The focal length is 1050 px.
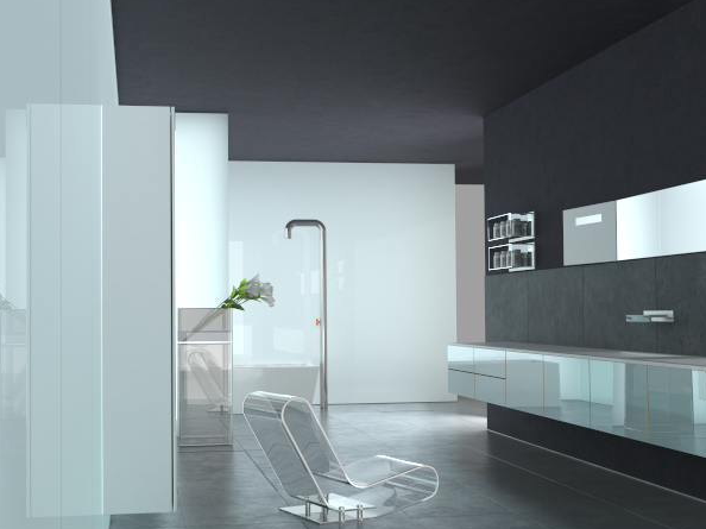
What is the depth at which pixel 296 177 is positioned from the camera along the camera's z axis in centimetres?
1636

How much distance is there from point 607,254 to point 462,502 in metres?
2.81

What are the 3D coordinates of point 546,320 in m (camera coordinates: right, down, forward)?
(1.98, 0.58, 10.96)

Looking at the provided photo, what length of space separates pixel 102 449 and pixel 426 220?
1155cm

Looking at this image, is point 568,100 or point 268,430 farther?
point 568,100

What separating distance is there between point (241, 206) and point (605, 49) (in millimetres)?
7695

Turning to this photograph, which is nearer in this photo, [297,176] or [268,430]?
[268,430]

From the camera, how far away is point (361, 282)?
16.5 meters

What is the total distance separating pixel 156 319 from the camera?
569 cm

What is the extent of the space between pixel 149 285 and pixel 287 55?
4.48 metres

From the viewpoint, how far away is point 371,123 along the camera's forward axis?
1319 cm

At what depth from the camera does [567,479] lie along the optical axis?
355 inches

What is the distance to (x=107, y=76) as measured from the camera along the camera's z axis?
7065 mm

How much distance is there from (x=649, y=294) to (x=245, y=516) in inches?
150

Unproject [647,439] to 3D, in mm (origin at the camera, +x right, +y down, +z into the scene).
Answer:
(2008, 1196, 7299)

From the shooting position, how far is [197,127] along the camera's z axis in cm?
1225

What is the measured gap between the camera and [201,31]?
28.8ft

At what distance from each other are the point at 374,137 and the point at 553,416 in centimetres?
631

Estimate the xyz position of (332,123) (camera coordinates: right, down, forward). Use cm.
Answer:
(-26, -176, 1315)

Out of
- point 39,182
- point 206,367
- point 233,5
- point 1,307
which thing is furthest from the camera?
point 206,367

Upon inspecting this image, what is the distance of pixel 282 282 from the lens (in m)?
16.2

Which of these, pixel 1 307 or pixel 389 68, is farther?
pixel 389 68

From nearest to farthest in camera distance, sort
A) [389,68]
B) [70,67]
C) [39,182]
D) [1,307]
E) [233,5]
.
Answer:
[1,307], [39,182], [70,67], [233,5], [389,68]
